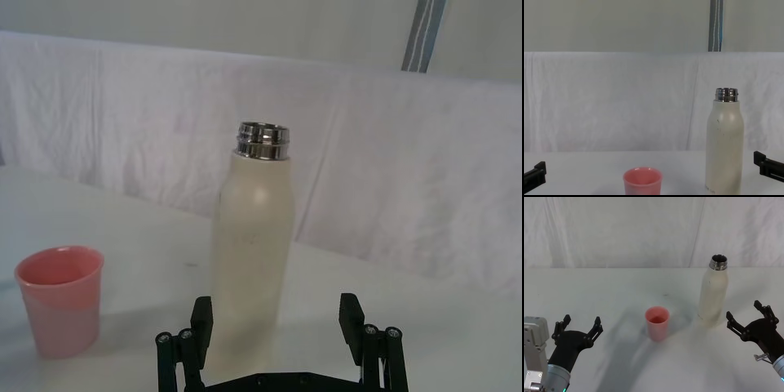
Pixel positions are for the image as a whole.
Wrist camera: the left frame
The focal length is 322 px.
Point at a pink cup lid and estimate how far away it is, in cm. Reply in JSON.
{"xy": [62, 300], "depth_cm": 26.4}
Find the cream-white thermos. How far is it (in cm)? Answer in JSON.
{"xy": [254, 246], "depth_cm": 23.7}
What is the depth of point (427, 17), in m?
0.654
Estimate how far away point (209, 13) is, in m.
0.802
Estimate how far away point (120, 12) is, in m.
0.876
